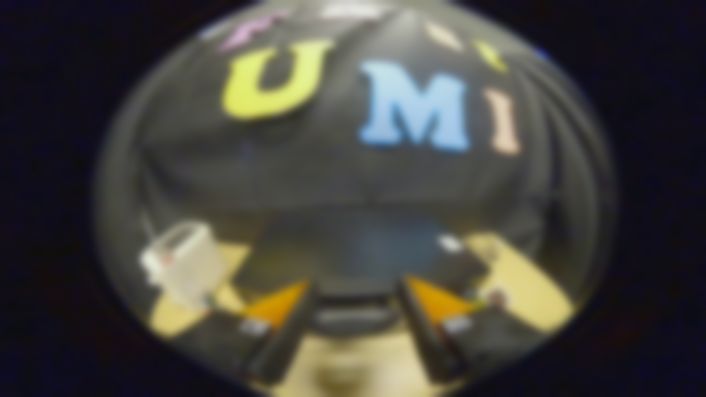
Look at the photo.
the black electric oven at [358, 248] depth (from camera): 0.237 m
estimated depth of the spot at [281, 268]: 0.189 m
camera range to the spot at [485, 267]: 0.174 m
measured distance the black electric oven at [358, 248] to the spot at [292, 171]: 0.305 m
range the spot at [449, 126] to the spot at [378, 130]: 0.221 m
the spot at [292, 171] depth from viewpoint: 0.434 m
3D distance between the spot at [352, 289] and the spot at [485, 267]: 0.180 m
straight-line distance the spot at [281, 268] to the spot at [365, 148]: 0.365 m
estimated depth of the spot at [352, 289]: 0.163 m
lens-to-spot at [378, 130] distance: 0.414 m
